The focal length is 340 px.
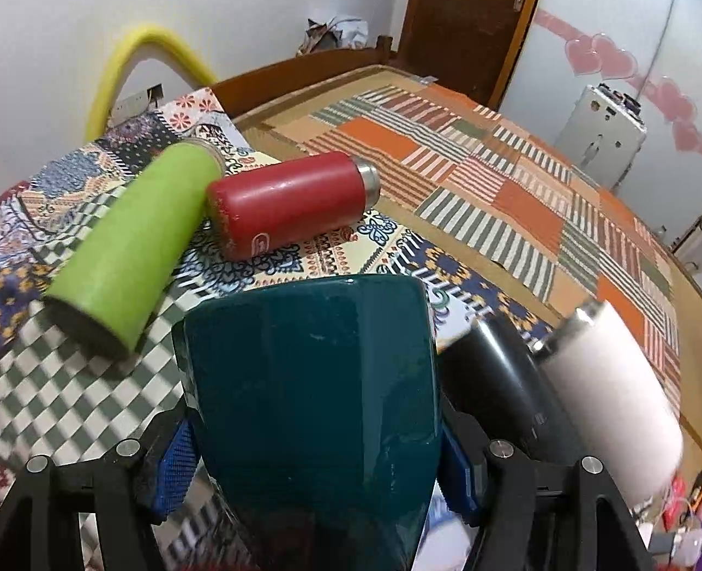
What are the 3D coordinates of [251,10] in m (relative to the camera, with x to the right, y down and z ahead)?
(-0.389, -1.232, 1.078)

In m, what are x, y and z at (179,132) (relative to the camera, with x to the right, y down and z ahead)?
(-0.303, -0.284, 0.514)

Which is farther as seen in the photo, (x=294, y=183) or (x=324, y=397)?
(x=294, y=183)

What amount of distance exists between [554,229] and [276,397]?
2.596ft

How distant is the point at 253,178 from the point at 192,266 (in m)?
0.079

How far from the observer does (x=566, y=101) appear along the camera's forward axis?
1385 millimetres

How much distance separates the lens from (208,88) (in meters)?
0.570

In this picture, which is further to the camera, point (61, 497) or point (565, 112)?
point (565, 112)

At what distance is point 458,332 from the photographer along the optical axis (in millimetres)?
236

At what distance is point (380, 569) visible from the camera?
71 millimetres

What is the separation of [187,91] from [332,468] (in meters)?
1.494

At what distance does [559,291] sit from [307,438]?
63.3cm

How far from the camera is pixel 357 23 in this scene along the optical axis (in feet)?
4.747

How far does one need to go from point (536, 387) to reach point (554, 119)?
2.004 m

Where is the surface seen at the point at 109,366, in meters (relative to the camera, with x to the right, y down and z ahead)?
(-0.151, 0.051, 0.168)

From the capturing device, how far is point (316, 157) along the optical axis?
0.772ft

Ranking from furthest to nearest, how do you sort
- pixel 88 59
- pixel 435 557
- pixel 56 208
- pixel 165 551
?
1. pixel 88 59
2. pixel 56 208
3. pixel 435 557
4. pixel 165 551

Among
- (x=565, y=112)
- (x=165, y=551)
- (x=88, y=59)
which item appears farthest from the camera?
(x=565, y=112)

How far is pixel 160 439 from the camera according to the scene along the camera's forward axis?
73 mm

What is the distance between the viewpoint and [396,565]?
2.91 inches

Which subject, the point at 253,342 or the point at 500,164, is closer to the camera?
the point at 253,342

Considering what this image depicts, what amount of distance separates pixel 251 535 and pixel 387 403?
5.9cm

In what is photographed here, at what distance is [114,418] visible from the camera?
15.0 cm
